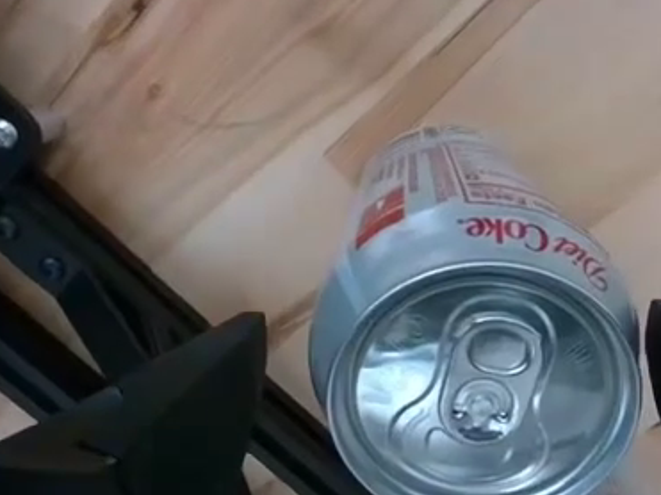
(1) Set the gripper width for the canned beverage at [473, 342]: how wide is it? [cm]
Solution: 6.5 cm
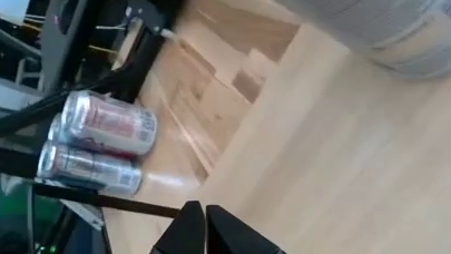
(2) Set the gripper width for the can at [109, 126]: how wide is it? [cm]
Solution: 7.3 cm
